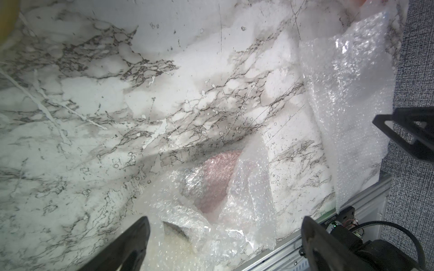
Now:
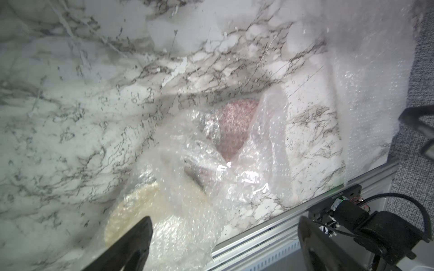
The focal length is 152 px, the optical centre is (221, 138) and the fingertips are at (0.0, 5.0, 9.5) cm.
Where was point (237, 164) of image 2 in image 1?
[218, 222]
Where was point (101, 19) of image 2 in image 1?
[79, 99]
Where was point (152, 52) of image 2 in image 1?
[131, 120]
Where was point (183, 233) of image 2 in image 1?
out of view
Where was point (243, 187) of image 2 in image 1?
[225, 243]
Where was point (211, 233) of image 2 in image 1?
out of view
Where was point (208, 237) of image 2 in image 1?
out of view
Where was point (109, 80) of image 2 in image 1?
[90, 151]
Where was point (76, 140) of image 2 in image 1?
[59, 211]
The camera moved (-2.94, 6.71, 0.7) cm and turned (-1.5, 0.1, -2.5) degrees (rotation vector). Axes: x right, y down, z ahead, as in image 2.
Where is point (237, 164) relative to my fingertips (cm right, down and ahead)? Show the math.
Same point in image 1: (218, 222)
Lens distortion: small, but non-square pixels can throw off triangulation
Depth: about 19.9 cm
Right of the camera: about 2.1 cm
Down from the camera: about 3.2 cm
From the fingertips = (right, down, depth) - fingertips = (2.1, 3.2, 19.9) - (0.0, 5.0, 9.5) = (2.1, -1.8, 10.4) cm
Between the fingers? no
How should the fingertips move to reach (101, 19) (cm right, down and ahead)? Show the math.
Same point in image 1: (79, 99)
Lens distortion: small
Corrected for the turn = (79, 99) rotated by (1.5, -0.1, 2.5) degrees = (79, 88)
Disparity in y = 88 - 19 = 69 px
Pixels from centre = 88 - 138 = -50 px
Depth = (focal length * move down - pixels from centre * move ahead) / disparity = (152 * 6.71 - (-50) * 0.7) / 69 = (1019.92 - (-35)) / 69 = 1054.92 / 69 = 15.3 cm
Right of the camera: about -12.1 cm
Down from the camera: about -11.3 cm
From the fingertips = (right, down, depth) - fingertips = (-12.1, -11.3, 15.3) - (0.0, 5.0, 9.5) = (-12.1, -16.3, 5.8) cm
Between the fingers? no
